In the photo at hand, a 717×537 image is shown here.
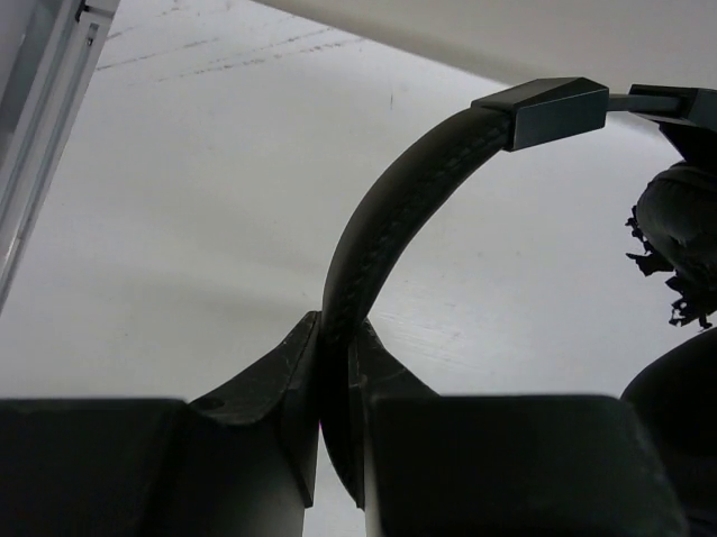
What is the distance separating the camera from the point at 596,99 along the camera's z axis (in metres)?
0.11

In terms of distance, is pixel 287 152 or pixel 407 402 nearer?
pixel 407 402

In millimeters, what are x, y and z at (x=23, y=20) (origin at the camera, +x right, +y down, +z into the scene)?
(-349, -258, 461)

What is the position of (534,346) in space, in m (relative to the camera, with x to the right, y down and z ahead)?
(0.186, 0.083, 0.461)

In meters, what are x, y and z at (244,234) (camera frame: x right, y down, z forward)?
(-0.109, -0.033, 0.423)

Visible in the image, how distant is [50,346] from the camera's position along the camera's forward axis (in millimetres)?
373

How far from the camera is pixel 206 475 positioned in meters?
0.04

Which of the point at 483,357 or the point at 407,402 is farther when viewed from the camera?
the point at 483,357

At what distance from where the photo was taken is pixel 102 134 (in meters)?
0.41

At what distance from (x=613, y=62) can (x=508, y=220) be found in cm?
20.9

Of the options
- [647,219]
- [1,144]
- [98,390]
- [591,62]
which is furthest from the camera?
[591,62]

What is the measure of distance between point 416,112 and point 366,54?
0.278 feet

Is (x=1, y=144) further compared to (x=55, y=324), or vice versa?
(x=1, y=144)

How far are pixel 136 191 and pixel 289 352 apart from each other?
0.37 meters

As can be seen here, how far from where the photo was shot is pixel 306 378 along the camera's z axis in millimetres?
91

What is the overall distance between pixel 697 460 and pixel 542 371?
31.9 centimetres

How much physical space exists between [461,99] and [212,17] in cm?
28.0

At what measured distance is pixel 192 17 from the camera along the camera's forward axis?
0.45m

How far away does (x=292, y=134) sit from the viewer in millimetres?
452

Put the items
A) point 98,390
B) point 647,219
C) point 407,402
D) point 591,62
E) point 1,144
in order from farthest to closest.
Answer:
point 591,62 → point 1,144 → point 98,390 → point 647,219 → point 407,402

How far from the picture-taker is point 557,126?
0.11 meters

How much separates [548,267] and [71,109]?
20.19 inches

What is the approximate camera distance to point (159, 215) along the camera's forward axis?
1.348 feet
